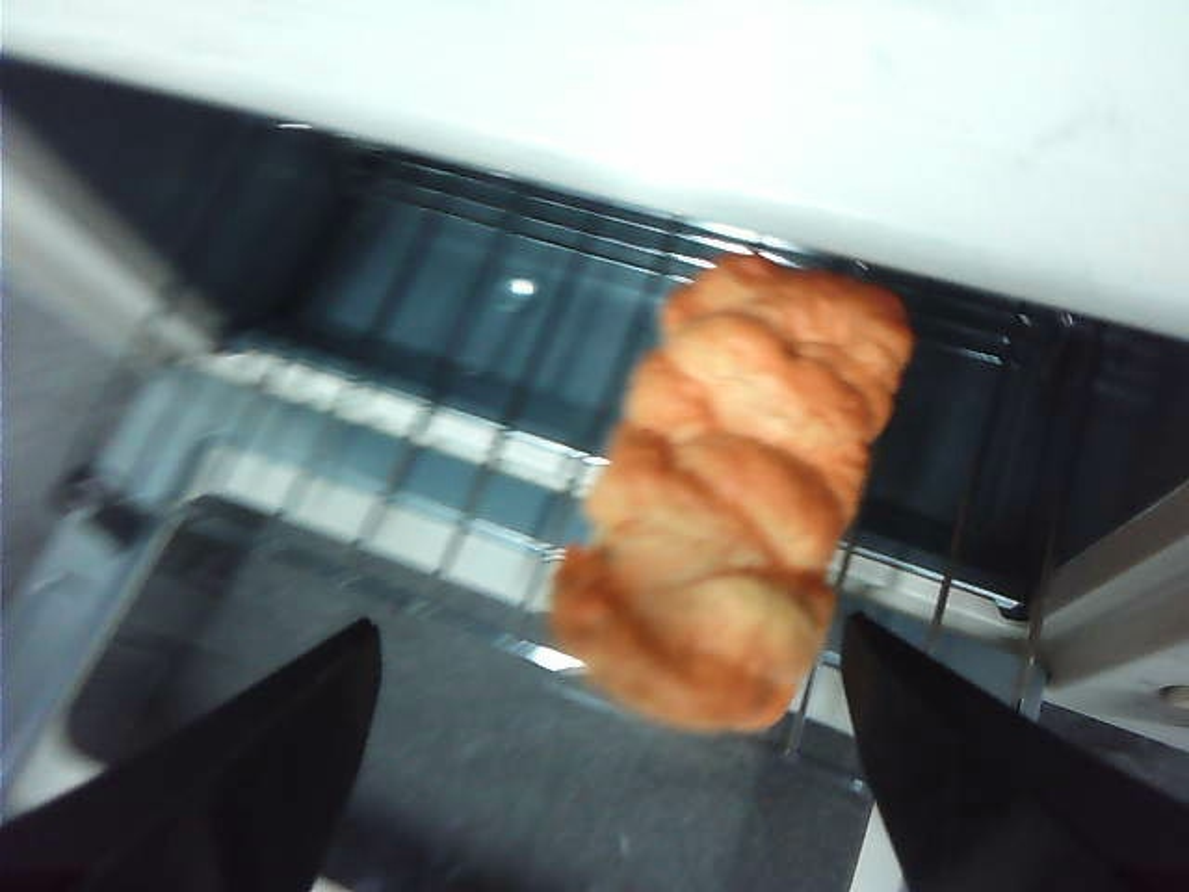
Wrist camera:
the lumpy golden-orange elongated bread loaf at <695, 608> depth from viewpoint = 159 mm
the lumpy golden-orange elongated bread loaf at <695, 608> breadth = 50 mm
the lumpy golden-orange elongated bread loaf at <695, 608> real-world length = 101 mm
